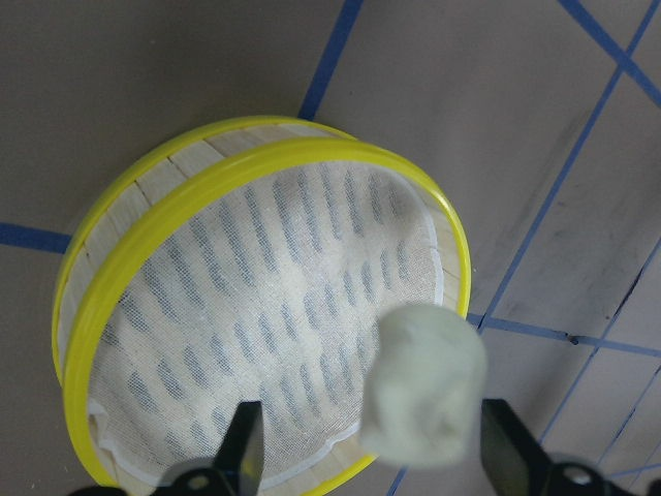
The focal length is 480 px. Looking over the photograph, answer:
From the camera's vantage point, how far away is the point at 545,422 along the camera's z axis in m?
0.58

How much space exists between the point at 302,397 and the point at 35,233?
171 mm

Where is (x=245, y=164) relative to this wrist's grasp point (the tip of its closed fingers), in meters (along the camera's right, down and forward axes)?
(-0.046, -0.089, 0.019)

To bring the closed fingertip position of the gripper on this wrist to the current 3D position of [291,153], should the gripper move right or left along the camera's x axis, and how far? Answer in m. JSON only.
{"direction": "left", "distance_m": 0.029}

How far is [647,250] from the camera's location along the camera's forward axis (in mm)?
527

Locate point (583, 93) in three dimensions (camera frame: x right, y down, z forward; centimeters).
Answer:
(18.9, -11.7, 36.3)

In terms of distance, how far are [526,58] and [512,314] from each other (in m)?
0.23

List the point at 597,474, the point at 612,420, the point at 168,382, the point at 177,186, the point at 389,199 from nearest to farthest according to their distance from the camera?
the point at 597,474 < the point at 177,186 < the point at 168,382 < the point at 389,199 < the point at 612,420

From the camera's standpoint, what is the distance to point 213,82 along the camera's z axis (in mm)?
224

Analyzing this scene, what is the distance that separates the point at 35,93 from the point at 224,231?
9.3 cm

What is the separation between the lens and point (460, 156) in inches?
12.78

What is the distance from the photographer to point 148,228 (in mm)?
171

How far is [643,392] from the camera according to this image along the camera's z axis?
718mm

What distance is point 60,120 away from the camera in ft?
0.65

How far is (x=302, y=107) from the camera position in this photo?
251mm

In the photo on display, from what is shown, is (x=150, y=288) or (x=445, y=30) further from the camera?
(x=445, y=30)

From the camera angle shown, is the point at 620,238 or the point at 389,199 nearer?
the point at 389,199

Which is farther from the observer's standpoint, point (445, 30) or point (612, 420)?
point (612, 420)

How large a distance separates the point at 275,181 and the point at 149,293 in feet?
0.25

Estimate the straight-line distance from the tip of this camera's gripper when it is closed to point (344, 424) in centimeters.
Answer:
17.1

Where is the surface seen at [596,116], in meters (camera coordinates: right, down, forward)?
(0.210, -0.105, 0.383)

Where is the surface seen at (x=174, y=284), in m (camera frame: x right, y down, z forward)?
(-0.074, 0.017, 0.219)

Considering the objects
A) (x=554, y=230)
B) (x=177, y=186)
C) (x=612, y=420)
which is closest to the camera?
(x=177, y=186)

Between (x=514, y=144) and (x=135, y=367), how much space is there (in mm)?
288

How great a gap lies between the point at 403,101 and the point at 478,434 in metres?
0.38

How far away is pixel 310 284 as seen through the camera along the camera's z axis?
0.26 meters

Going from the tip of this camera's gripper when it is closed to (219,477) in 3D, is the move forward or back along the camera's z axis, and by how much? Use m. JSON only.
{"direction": "back", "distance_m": 0.052}
